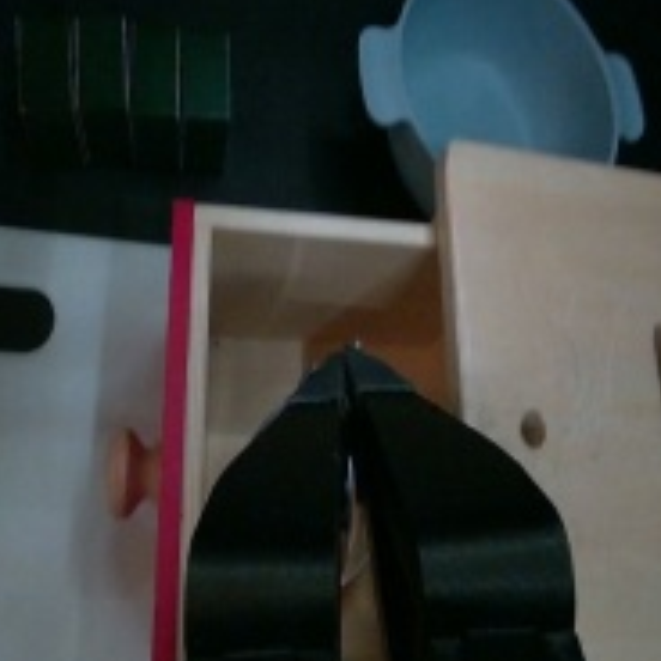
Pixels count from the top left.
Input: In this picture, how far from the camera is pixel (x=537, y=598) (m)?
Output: 0.072 metres
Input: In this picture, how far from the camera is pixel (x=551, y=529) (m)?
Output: 0.074 metres
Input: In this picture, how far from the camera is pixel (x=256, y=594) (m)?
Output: 0.071 metres
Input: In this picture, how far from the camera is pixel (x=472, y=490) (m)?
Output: 0.082 metres
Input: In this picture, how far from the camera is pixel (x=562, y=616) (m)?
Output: 0.072 metres
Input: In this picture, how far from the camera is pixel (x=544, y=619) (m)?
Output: 0.072 metres
